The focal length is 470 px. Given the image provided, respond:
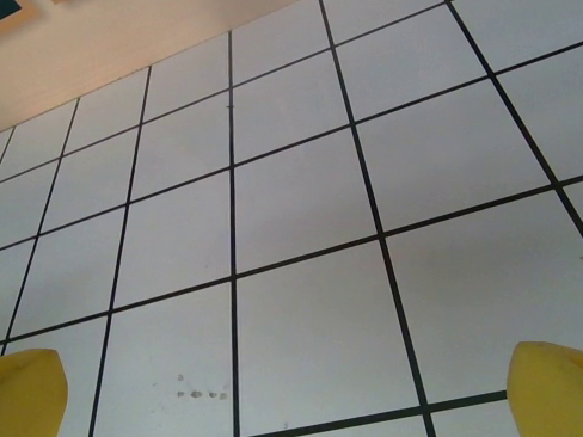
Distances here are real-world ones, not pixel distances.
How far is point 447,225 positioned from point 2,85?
1.662ft

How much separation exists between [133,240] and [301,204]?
141mm

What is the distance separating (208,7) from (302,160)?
228 mm

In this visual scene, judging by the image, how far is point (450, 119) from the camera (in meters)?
0.315

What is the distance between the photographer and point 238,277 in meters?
0.310

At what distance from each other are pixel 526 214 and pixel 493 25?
6.51 inches

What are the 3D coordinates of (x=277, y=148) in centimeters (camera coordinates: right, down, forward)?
(-1.1, -5.4, 36.1)

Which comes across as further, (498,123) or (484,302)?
(498,123)

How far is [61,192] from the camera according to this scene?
44.2 cm

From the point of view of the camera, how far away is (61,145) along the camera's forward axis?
0.491 m

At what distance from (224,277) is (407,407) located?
140 mm

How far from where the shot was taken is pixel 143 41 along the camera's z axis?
48.7 centimetres

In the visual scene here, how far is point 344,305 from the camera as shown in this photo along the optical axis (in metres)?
0.273

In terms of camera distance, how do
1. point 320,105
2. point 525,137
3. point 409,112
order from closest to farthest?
point 525,137 → point 409,112 → point 320,105

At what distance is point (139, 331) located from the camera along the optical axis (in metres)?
0.318

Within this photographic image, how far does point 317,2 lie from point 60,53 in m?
0.279

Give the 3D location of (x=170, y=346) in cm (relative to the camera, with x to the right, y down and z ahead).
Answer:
(-7.8, 8.2, 30.2)

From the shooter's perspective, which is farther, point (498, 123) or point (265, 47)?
point (265, 47)

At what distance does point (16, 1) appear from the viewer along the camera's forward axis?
44.3 centimetres

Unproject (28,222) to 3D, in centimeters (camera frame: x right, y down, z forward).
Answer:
(-25.0, 0.4, 43.6)

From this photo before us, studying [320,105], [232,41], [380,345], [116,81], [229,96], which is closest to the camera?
[380,345]

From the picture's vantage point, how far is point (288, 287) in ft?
0.960
